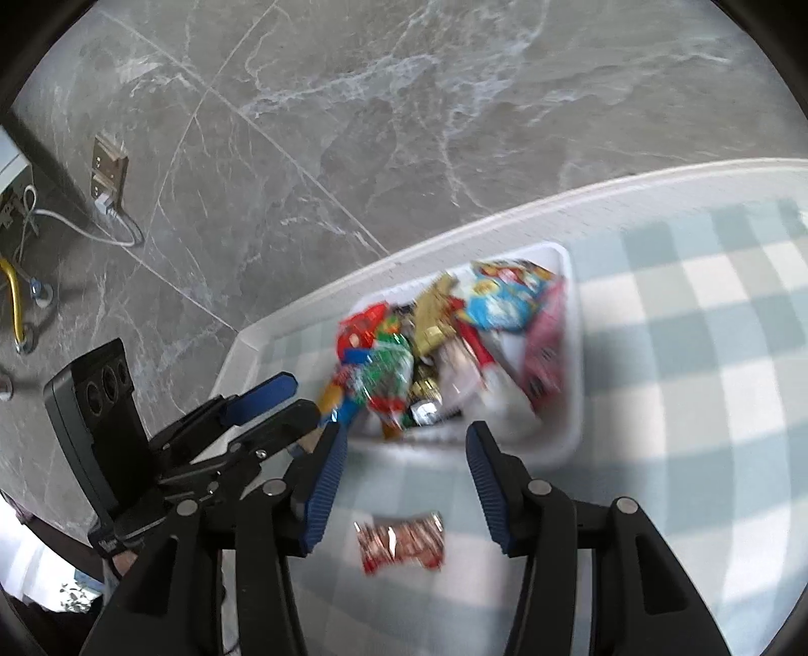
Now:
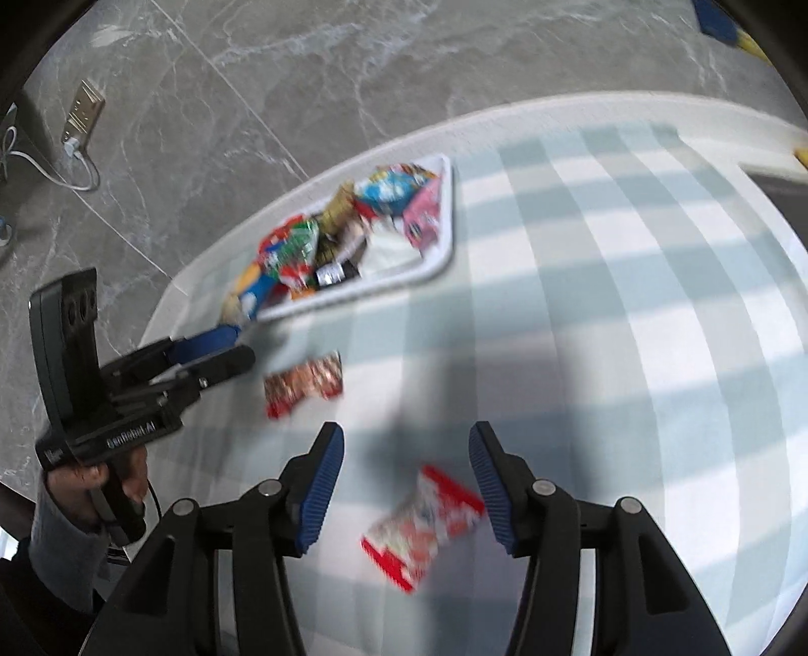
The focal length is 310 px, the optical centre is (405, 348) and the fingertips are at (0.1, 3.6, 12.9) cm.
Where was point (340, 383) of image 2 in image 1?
[441, 551]
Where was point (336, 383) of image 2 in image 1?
[438, 550]
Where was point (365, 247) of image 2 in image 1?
[473, 398]
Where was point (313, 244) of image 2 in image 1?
[407, 376]
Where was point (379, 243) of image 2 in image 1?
[491, 402]
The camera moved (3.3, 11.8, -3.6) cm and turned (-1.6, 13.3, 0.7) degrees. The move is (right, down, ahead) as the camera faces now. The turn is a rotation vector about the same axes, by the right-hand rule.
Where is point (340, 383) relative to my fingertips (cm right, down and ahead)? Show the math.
In image 1: (441, 551)
Lens distortion: too large to triangulate
Estimated depth ≈ 23.5 cm
Right of the camera = (x - centre x) * depth / focal length = (340 - 405) * 23.5 / 310 = -4.9 cm
Down from the camera = (y - centre y) * depth / focal length = (383 - 348) * 23.5 / 310 = 2.7 cm
From the fingertips = (right, down, depth) - fingertips = (-4.9, 2.7, 23.5) - (0.1, 3.6, 12.9) = (-5.0, -0.9, 10.6) cm
Between the fingers? no
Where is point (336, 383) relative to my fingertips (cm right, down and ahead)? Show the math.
In image 1: (438, 550)
Lens distortion: too large to triangulate
Estimated depth ≈ 23.3 cm
Right of the camera = (x - centre x) * depth / focal length = (336 - 405) * 23.3 / 310 = -5.2 cm
Down from the camera = (y - centre y) * depth / focal length = (383 - 348) * 23.3 / 310 = 2.6 cm
From the fingertips = (right, down, depth) - fingertips = (-5.2, 2.6, 23.3) - (0.1, 3.6, 12.9) = (-5.3, -1.0, 10.4) cm
Between the fingers? no
